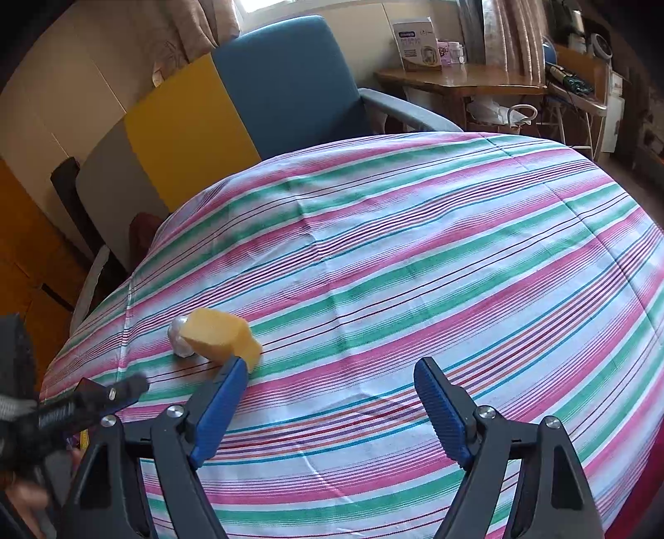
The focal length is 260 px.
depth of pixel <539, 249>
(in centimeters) 19.7 centimeters from the camera.
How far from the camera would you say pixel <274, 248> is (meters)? The camera is 0.301 meters from pixel <274, 248>.
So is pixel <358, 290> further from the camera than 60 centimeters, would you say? No.
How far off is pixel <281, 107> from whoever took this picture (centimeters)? Roughly 62.2 centimeters from the viewpoint.
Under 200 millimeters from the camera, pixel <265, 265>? No.
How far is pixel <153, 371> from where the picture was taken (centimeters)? Pixel <153, 371> sits about 25.6 centimeters away.
